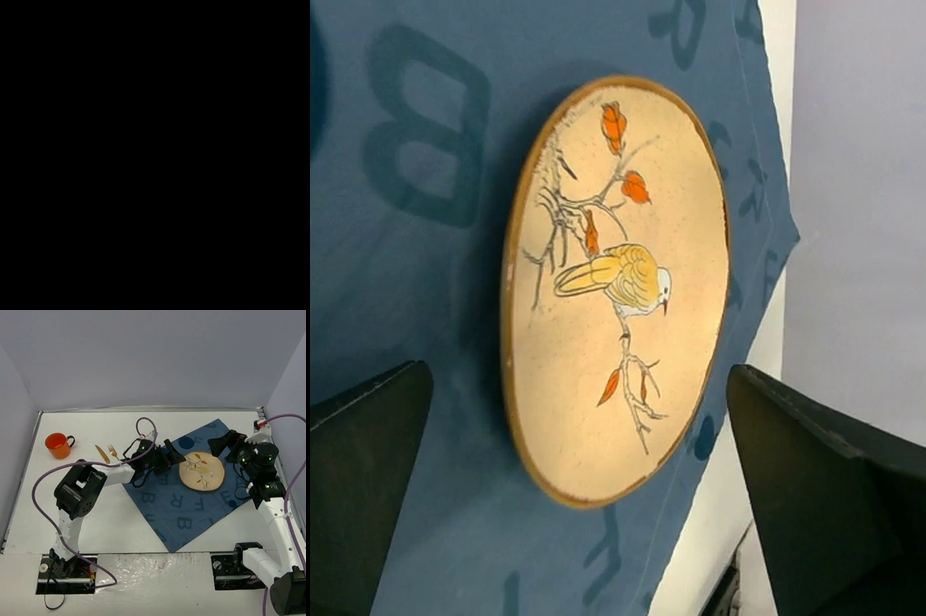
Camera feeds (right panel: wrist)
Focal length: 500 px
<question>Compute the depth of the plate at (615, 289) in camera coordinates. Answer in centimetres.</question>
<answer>The plate at (615, 289) sits 24.6cm from the camera.</answer>
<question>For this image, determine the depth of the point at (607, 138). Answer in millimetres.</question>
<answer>The point at (607, 138) is at a depth of 218mm.</answer>
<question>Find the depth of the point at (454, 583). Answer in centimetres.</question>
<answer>The depth of the point at (454, 583) is 18.8cm.</answer>
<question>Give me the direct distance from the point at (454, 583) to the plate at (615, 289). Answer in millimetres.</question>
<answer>From the point at (454, 583) to the plate at (615, 289) it is 143mm.</answer>
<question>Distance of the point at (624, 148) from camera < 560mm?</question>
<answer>yep</answer>
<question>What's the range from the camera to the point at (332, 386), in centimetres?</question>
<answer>The depth of the point at (332, 386) is 13.9cm.</answer>
